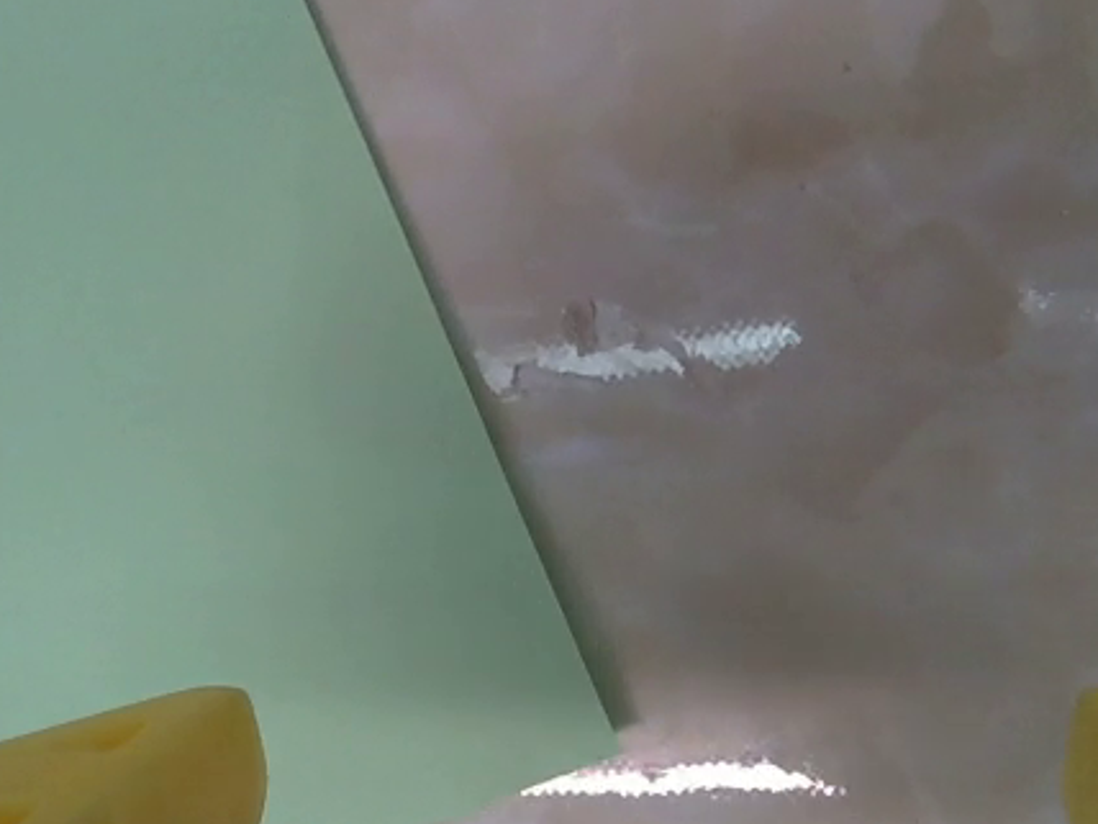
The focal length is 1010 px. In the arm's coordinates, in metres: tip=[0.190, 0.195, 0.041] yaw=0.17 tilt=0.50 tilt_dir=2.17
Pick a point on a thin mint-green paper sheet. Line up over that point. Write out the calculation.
Thin mint-green paper sheet: pixel (160, 432)
Where the gripper would land: (726, 636)
Gap right in the image ≈ -0.082 m
Gap up in the image ≈ 0.024 m
Image right, in the arm's axes = (cos(yaw), sin(yaw)) = (cos(0.17), sin(0.17)) = (0.986, 0.169)
Image up, in the arm's axes = (-sin(yaw), cos(yaw)) = (-0.169, 0.986)
Move = gap right * image right + gap up * image up = -0.082 * (0.986, 0.169) + 0.024 * (-0.169, 0.986) = (-0.085, 0.010) m
Target = tip + move = (0.190, 0.195) + (-0.085, 0.010) = (0.105, 0.205) m
Length of the move = sqrt((-0.085)^2 + 0.010^2) = 0.086 m
Lined up to begin with (within 0.02 m)? 0.086 >= 0.02, so no
